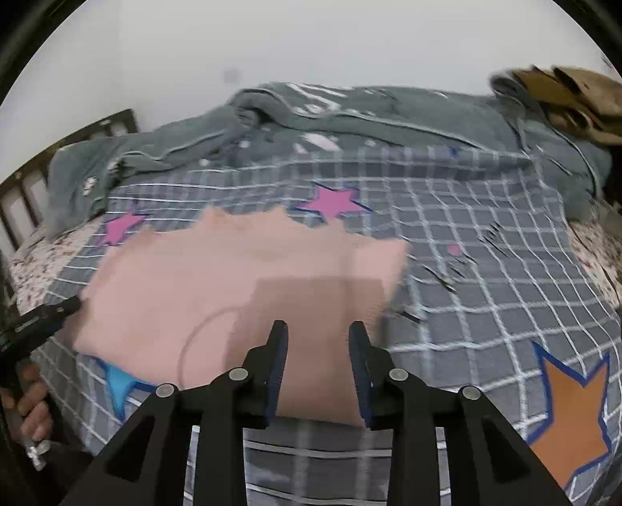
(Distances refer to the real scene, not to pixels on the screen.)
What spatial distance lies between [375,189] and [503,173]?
0.892ft

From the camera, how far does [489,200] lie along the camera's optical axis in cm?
36.3

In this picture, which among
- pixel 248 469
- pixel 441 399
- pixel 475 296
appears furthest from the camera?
pixel 475 296

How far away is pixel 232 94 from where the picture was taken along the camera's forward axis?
78.7 centimetres

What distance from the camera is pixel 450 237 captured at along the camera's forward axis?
0.288 m

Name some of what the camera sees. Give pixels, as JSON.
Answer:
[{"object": "sweater", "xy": [233, 281]}, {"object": "dark wooden headboard", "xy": [18, 193]}, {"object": "brown garment", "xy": [572, 98]}]

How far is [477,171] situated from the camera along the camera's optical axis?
1.201ft

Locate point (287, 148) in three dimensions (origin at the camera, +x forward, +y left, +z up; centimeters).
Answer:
(47.0, 4.8, 21.3)

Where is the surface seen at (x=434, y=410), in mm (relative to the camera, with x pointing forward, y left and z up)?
(58, -39, -49)

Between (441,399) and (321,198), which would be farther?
(321,198)

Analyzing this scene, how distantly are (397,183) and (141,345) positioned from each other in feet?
1.491

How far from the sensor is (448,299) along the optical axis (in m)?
0.198

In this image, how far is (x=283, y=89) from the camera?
526mm

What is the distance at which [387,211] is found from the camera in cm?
35.2

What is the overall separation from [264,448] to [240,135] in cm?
56.4

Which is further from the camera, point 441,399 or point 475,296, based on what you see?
point 475,296

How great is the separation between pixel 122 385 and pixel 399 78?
3.143 ft

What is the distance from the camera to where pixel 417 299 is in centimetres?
20.3
